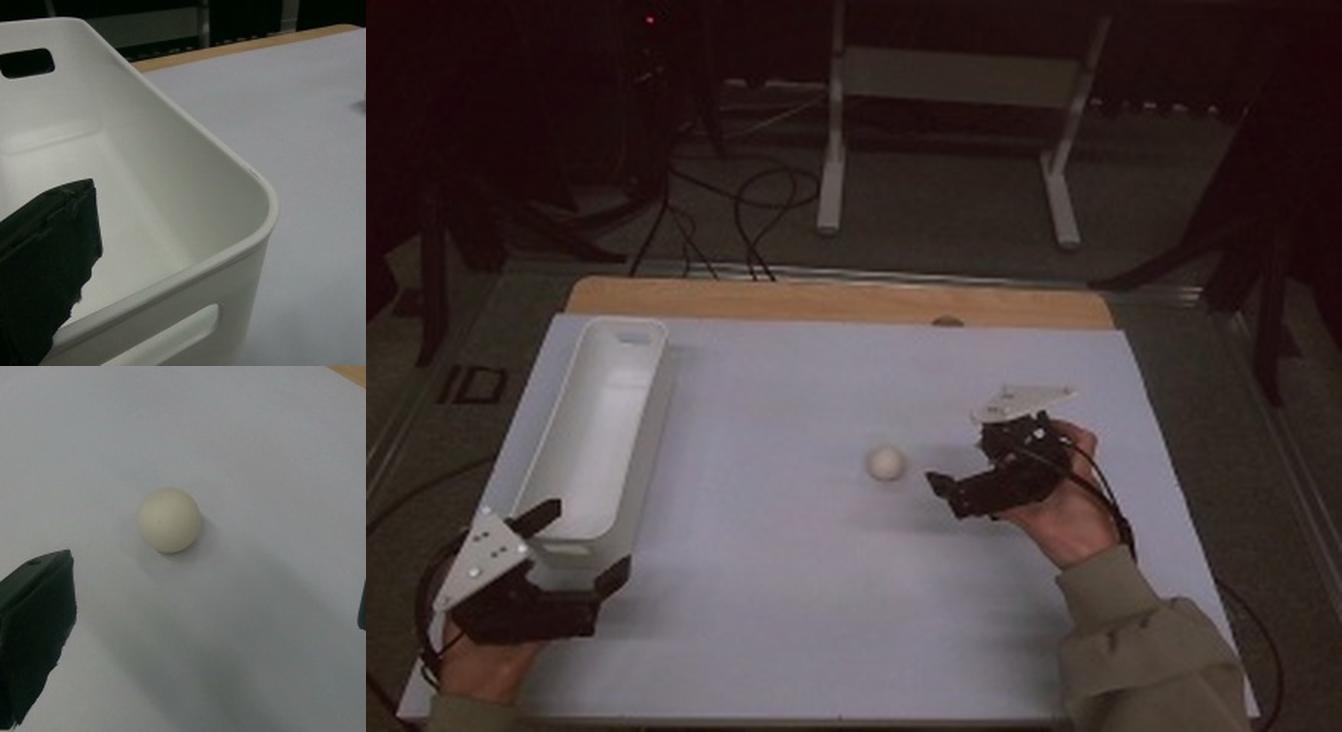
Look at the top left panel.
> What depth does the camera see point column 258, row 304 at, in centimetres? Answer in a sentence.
The camera sees point column 258, row 304 at a depth of 17.7 centimetres.
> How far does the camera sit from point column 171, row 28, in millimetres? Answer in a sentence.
Point column 171, row 28 has a depth from the camera of 1147 millimetres.
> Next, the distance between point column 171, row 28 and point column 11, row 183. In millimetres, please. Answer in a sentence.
Point column 171, row 28 and point column 11, row 183 sit about 1030 millimetres from each other.
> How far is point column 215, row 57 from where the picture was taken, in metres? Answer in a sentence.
Along the camera's viewing axis, point column 215, row 57 is 0.484 metres out.
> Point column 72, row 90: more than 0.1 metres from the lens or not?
Yes.
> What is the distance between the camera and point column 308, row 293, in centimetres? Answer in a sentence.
Looking through the camera, point column 308, row 293 is about 17.8 centimetres away.
